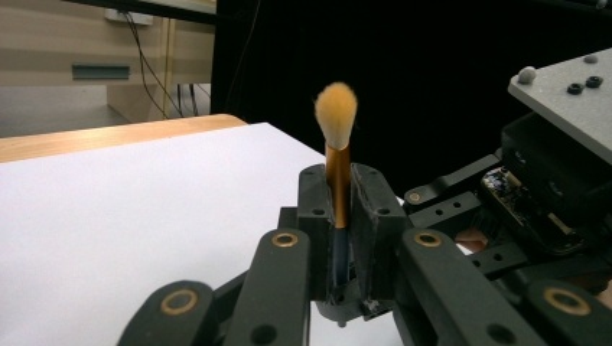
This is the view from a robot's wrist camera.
nearer the camera? the makeup brush @ (335, 108) or the spot at pixel (140, 160)
the makeup brush @ (335, 108)
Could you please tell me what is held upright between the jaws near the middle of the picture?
A brush with soft bristles
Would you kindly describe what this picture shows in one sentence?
A black robotic gripper holds a soft-bristled brush upright over a table with a white surface, with more robot hardware on the right and a dark backdrop behind.
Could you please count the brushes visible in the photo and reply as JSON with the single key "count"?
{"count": 1}
